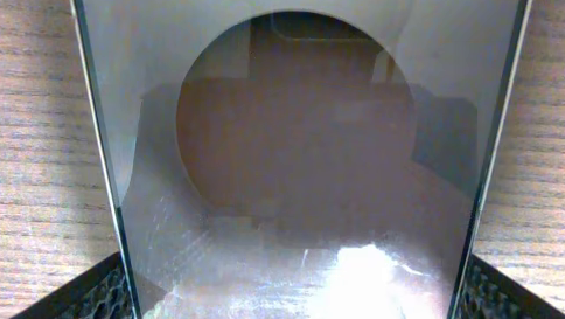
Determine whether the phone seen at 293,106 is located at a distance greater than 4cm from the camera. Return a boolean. true
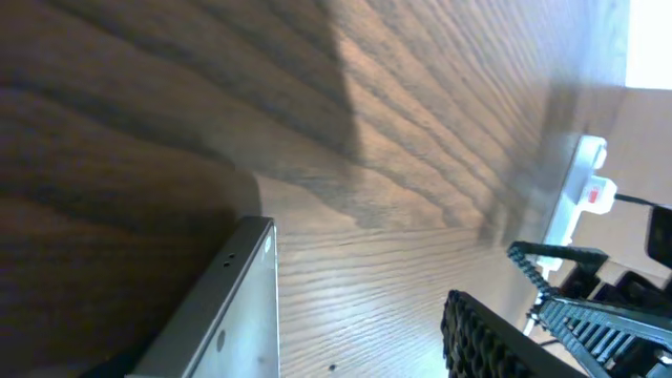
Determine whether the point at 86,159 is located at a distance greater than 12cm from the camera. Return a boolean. false
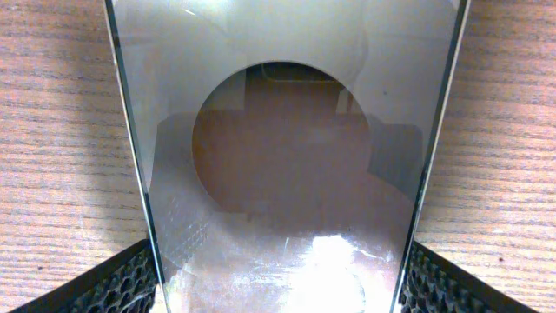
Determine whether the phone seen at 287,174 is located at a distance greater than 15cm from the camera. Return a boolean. false
